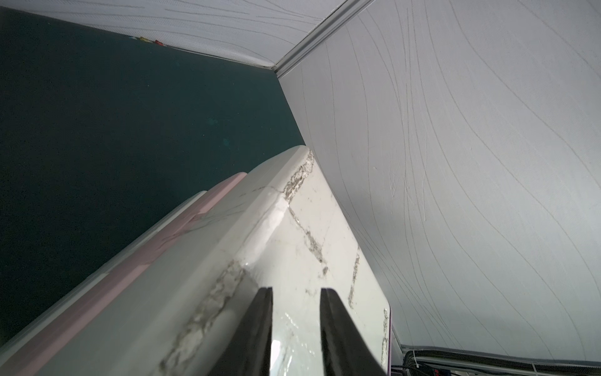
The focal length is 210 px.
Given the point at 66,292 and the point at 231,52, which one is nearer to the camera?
the point at 66,292

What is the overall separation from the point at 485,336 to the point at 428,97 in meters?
0.651

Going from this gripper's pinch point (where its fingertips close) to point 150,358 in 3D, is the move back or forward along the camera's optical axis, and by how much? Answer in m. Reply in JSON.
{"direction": "back", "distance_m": 0.035}

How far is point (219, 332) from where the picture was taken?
7.3 centimetres

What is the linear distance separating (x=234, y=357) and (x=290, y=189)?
89 millimetres

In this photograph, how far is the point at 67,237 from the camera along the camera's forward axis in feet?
0.682

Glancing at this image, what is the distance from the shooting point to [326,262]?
0.489ft

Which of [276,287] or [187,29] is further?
[187,29]

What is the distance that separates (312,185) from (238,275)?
3.68 inches

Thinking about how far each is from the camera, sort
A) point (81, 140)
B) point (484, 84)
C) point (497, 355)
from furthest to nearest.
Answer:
point (497, 355) > point (484, 84) > point (81, 140)

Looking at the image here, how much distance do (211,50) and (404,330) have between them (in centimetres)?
97.6

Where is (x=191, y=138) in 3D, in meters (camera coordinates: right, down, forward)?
(-0.171, -0.069, 0.341)

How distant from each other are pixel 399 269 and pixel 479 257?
211mm

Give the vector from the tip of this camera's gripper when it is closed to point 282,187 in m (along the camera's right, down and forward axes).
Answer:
(-0.009, -0.048, 0.035)

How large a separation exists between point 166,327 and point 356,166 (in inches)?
25.47

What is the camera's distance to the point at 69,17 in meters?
0.257

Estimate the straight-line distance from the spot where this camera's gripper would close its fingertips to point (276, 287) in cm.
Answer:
1.2

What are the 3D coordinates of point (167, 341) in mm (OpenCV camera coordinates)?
(-39, 45, 64)

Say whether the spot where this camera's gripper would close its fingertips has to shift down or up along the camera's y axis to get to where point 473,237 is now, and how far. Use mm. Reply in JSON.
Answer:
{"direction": "down", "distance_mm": 80}

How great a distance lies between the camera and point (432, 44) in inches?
19.14

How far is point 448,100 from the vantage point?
498 millimetres

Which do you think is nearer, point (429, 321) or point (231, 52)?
point (231, 52)

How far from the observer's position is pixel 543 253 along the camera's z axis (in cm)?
47.9

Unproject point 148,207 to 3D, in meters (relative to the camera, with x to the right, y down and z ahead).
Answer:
(-0.190, 0.028, 0.270)

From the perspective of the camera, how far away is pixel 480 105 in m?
0.469

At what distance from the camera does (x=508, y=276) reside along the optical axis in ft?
1.739

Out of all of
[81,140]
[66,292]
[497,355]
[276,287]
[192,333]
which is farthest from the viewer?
[497,355]
